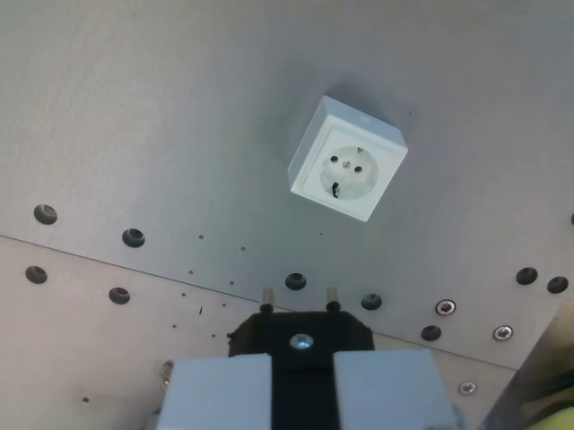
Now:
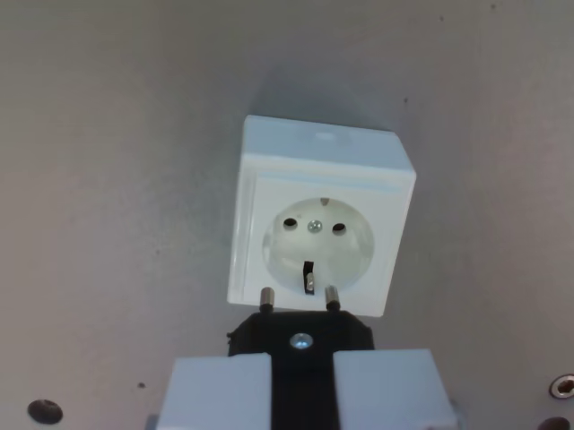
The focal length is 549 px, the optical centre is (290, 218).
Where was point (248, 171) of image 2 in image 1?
[329, 123]
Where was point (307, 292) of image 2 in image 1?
[334, 196]
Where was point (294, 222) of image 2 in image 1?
[336, 159]
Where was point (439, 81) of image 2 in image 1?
[430, 108]
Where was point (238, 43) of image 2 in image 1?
[333, 55]
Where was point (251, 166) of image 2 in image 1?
[330, 121]
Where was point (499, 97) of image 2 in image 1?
[457, 126]
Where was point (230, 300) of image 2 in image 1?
[291, 189]
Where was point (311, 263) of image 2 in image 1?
[337, 184]
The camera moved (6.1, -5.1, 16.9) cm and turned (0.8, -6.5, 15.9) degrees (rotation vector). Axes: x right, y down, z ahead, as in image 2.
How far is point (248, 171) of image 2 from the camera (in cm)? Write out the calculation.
Same point in image 1: (329, 123)
Lens distortion: small
With the camera's turn undone = (329, 123) rotated by (-0.8, 6.5, -15.9) degrees = (364, 114)
Parallax in x = 364 - 248 = 116 px
Pixels from centre = 364 - 290 = 74 px
Depth = (focal length * move right - pixels from centre * move ahead) / parallax = (549 * 6.1 - 74 * 16.9) / 116 = (3348.9 - 1250.6) / 116 = 2098.3 / 116 = 18.1 cm
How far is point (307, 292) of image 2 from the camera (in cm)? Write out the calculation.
Same point in image 1: (334, 196)
Lens distortion: small
With the camera's turn undone = (334, 196) rotated by (-0.8, 6.5, -15.9) degrees = (390, 183)
Parallax in y = 183 - 292 = -109 px
Pixels from centre = 183 - 218 = -35 px
Depth = (focal length * move down - pixels from centre * move ahead) / parallax = (549 * (-5.1) - (-35) * 16.9) / (-109) = (-2799.9 - (-591.5)) / (-109) = -2208.4 / (-109) = 20.3 cm
